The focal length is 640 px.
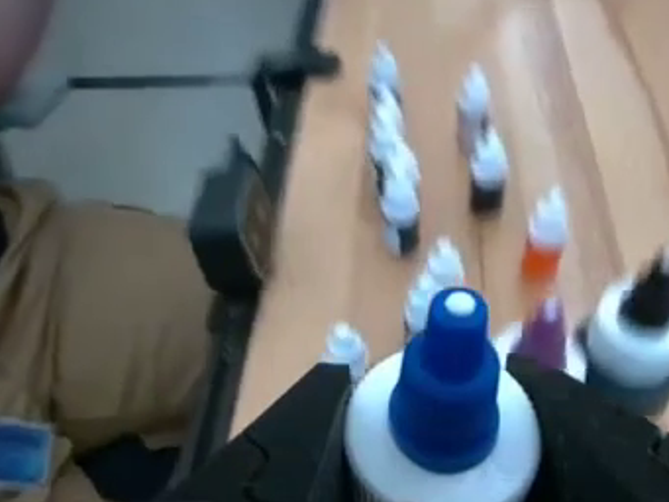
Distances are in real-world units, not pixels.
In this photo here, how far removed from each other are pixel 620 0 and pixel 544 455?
513mm

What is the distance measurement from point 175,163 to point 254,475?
1.612m

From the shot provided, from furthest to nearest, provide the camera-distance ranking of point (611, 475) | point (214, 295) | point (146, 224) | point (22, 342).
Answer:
point (146, 224) > point (22, 342) > point (214, 295) > point (611, 475)

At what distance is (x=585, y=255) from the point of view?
0.326 metres

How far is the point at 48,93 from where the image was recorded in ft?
2.380

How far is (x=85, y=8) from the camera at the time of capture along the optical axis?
81.59 inches

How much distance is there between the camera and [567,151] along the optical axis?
1.255ft

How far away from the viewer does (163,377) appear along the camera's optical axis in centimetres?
63.7

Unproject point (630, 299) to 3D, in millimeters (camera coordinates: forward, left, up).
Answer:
(179, -85, -14)

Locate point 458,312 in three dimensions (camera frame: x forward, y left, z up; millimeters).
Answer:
(74, -14, -7)

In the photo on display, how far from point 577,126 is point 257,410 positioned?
26.6 cm

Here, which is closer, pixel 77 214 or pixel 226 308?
pixel 226 308

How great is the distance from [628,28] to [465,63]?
13.0 cm

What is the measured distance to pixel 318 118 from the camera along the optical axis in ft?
1.406

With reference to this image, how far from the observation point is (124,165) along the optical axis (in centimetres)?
163.4

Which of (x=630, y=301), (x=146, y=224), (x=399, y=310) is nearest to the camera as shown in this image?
(x=630, y=301)

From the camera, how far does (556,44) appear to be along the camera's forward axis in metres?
0.463

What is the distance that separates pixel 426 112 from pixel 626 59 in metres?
0.153

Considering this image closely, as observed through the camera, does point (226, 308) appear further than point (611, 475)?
Yes

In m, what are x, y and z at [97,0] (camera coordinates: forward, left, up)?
(2.067, 0.745, 0.787)

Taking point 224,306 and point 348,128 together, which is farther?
point 348,128

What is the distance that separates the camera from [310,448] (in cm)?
7.1

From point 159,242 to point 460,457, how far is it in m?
0.635
